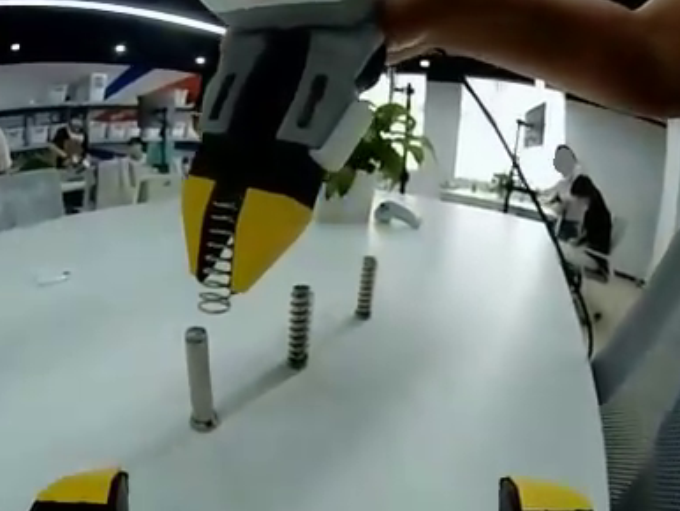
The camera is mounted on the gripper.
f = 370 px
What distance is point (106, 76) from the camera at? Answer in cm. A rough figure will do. Depth: 382 centimetres.
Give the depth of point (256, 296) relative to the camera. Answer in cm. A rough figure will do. It's roughly 38 centimetres from the lens.
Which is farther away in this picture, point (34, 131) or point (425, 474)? Point (34, 131) is farther.
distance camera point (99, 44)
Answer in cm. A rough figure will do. Point (99, 44) sits about 356 centimetres away.
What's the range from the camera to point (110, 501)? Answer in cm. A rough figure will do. Around 7 centimetres.
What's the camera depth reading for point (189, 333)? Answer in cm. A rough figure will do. Approximately 17 centimetres.
